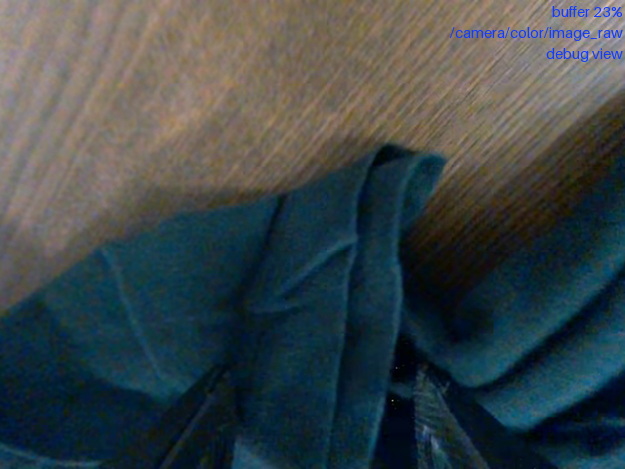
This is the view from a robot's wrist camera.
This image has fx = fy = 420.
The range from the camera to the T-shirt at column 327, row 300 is 98 millimeters.
